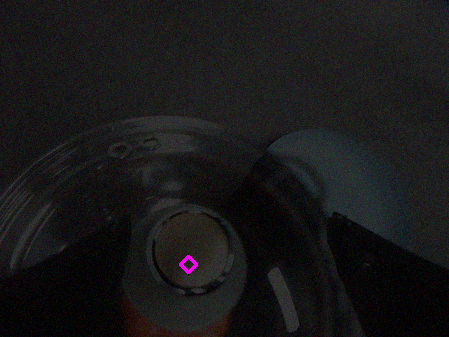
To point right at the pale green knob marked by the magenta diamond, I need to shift 2.2 centimetres to the left and 4.2 centimetres down.
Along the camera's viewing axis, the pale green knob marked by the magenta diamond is 17.5 centimetres out.
